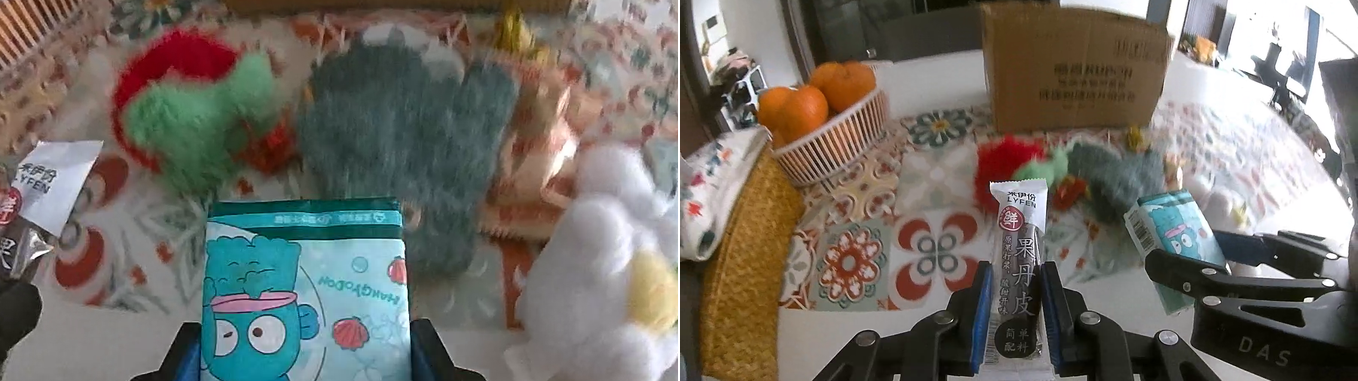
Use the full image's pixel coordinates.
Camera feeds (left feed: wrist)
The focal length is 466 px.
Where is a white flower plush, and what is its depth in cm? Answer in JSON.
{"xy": [630, 289], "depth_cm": 11.3}
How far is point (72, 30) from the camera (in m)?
0.346
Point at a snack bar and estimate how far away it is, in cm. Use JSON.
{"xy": [27, 214], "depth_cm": 13.3}
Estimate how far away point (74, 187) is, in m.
0.143
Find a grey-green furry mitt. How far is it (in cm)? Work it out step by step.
Pixel: (404, 138)
Edge pixels: (296, 123), (492, 179)
Size in the image = sqrt((492 - 296)^2 + (179 - 123)^2) = 204 px
Real size ≈ 8.1 cm
Distance from the camera = focal length * real size / size in the image = 466 * 8.1 / 204 = 18.5 cm
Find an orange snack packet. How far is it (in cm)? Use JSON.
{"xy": [539, 154], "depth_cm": 17.6}
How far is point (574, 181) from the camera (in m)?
0.181
